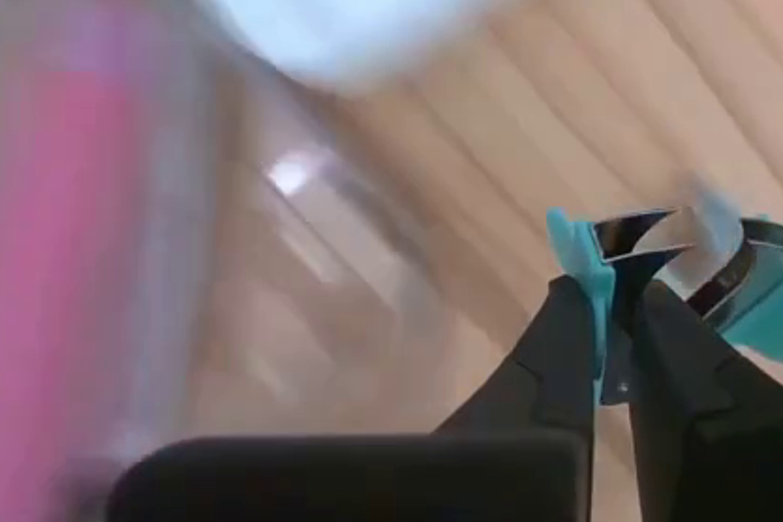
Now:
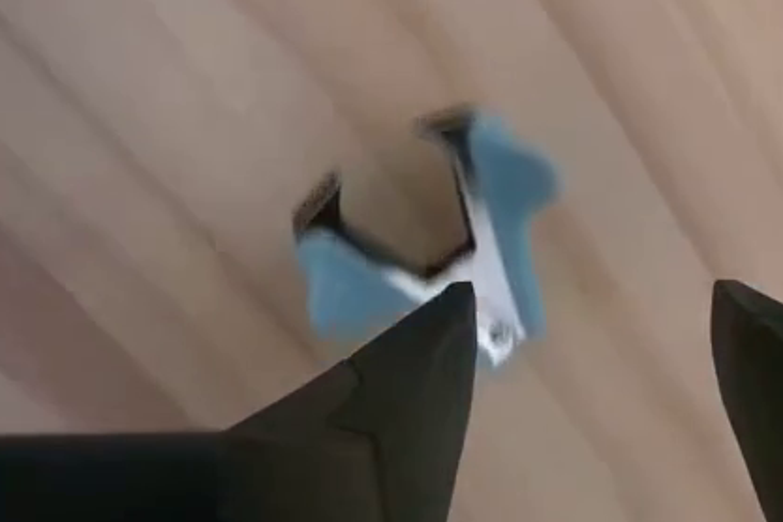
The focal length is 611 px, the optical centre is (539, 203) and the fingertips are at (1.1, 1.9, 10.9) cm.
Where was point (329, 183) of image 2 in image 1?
[628, 232]
